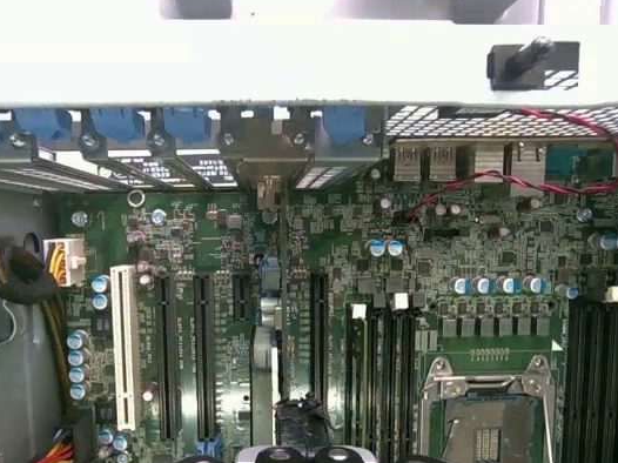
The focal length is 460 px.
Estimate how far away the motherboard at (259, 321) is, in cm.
25.1
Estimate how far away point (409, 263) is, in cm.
24.9
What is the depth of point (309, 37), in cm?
9.3
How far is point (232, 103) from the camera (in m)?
0.096
